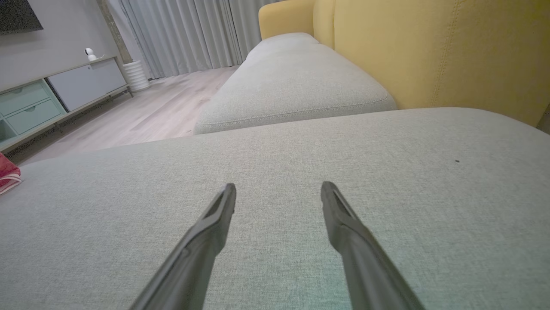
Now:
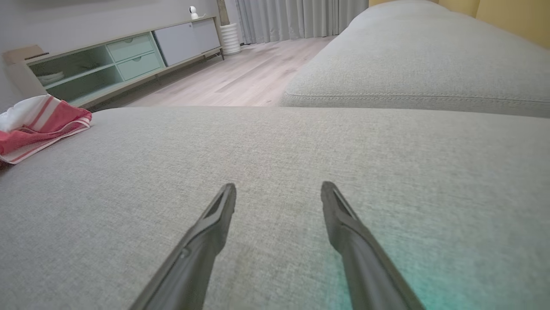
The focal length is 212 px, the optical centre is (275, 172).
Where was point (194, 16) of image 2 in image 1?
[91, 58]
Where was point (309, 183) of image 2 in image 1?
[208, 171]
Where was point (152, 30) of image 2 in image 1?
[45, 77]
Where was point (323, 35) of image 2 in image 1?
[229, 65]
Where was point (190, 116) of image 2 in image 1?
[123, 153]
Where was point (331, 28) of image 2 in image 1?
[235, 58]
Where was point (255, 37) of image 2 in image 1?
[163, 71]
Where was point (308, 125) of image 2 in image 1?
[209, 144]
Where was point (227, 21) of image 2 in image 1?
[130, 59]
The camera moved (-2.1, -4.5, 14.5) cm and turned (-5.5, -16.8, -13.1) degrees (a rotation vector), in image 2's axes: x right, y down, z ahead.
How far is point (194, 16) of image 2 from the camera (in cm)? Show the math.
Same point in image 1: (91, 58)
Lens distortion: too large to triangulate
Depth by eye ≈ 241.8 cm
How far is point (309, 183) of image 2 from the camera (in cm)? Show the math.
Same point in image 1: (208, 171)
Lens distortion: small
Without the rotation = (208, 171) rotated by (5.5, 16.8, 13.1) degrees = (276, 143)
Parallax in y = 143 − 183 = -40 px
Pixels from centre = 143 − 172 = -29 px
Depth = (focal length × move down − pixels from centre × move ahead) ÷ parallax = (212 × (-4.5) − (-29) × 14.5) ÷ (-40) = (-954 − (-420.5)) ÷ (-40) = -533.5 ÷ (-40) = 13.3 cm
